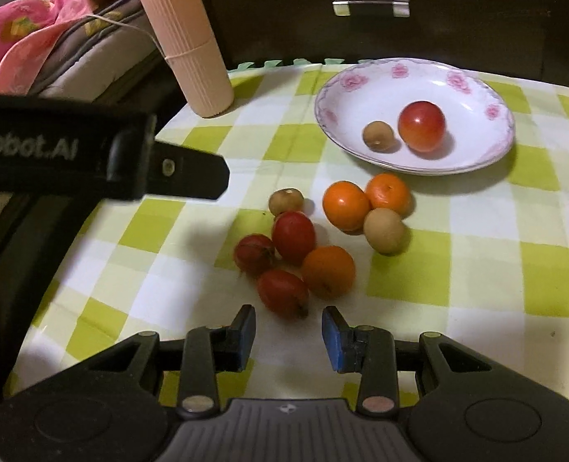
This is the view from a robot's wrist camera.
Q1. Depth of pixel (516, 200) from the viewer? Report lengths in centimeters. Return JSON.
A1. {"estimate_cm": 19.1}

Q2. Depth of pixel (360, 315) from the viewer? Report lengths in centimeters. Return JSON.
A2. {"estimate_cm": 17.9}

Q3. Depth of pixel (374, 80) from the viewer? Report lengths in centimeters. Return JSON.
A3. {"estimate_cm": 28.8}

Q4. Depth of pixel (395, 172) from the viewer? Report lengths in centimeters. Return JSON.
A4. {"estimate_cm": 23.5}

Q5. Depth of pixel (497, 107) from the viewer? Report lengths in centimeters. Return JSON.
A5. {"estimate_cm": 21.5}

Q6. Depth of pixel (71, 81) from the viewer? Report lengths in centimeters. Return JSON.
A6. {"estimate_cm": 25.2}

